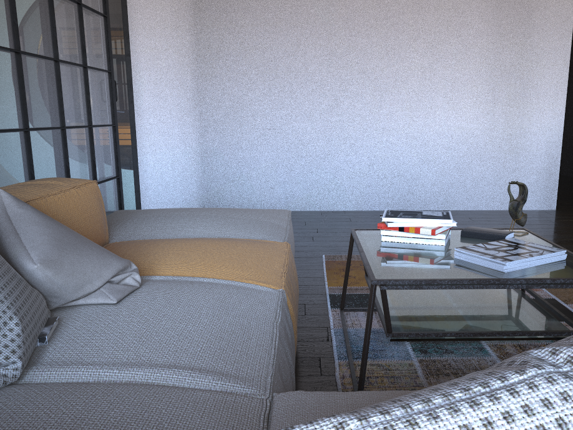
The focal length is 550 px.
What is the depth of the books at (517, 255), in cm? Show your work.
Edges: (453, 257), (566, 254)
Actual size ~ 38.6 cm
Size in pixels = sqrt((566 - 453)**2 + (257 - 254)**2) = 113 px
Depth = focal length * actual size / size in pixels = 550 * 38.6 / 113 = 187.9 cm
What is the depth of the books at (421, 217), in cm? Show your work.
Edges: (381, 217), (452, 218)
Actual size ~ 28.0 cm
Size in pixels = sqrt((452 - 381)**2 + (218 - 217)**2) = 71 px
Depth = focal length * actual size / size in pixels = 550 * 28.0 / 71 = 216.9 cm
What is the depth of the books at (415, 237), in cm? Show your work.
Edges: (381, 238), (448, 238)
Actual size ~ 26.9 cm
Size in pixels = 448 - 381 = 67 px
Depth = focal length * actual size / size in pixels = 550 * 26.9 / 67 = 220.8 cm
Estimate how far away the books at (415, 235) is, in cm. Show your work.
Edges: (380, 234), (447, 234)
Actual size ~ 26.9 cm
Size in pixels = 447 - 380 = 67 px
Depth = focal length * actual size / size in pixels = 550 * 26.9 / 67 = 220.8 cm
